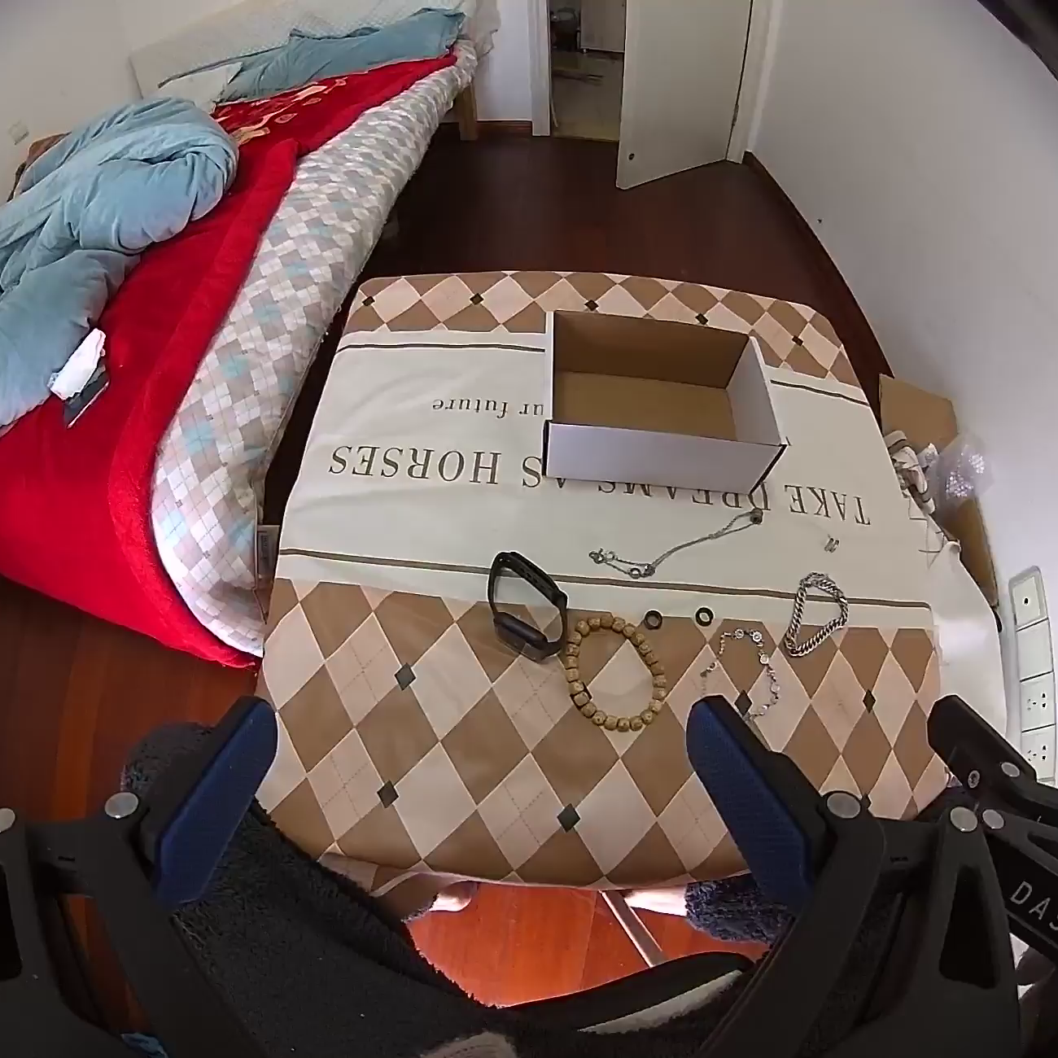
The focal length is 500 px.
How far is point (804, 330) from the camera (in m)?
0.45
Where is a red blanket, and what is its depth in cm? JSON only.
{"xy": [52, 512], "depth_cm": 38.7}
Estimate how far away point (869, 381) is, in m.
0.95
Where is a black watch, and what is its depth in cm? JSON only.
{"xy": [522, 637], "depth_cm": 30.9}
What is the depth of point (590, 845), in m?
0.28
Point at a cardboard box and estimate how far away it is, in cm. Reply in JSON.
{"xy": [649, 402], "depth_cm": 40.9}
